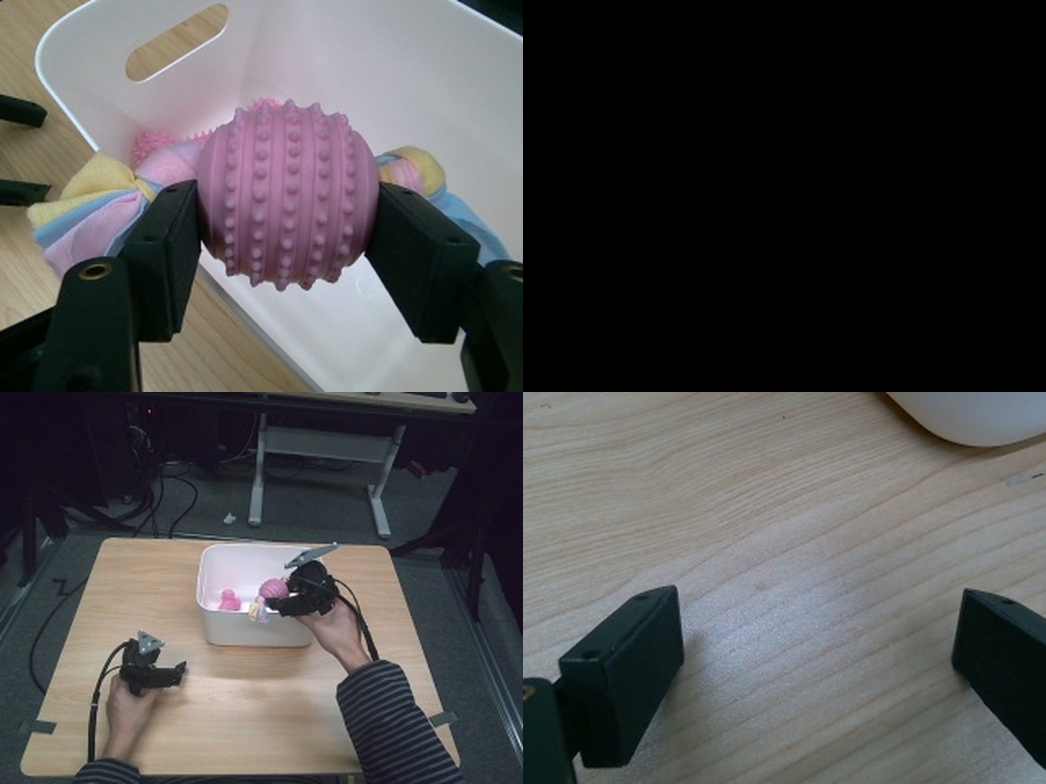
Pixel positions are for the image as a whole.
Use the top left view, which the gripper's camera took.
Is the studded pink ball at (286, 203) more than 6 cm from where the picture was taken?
yes
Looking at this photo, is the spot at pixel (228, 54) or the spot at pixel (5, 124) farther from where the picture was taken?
spot at pixel (5, 124)
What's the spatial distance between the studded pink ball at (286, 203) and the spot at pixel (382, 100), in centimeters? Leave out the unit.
19.6
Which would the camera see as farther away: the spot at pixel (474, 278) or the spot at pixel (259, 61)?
spot at pixel (259, 61)
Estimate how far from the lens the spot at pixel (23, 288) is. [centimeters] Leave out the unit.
25.8
